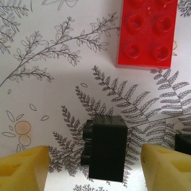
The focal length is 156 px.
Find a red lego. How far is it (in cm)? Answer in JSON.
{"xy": [146, 33], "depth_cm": 9.1}
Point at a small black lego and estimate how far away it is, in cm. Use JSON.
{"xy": [107, 148], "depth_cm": 8.4}
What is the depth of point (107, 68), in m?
0.11
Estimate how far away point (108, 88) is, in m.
0.11
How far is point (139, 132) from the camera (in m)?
0.11
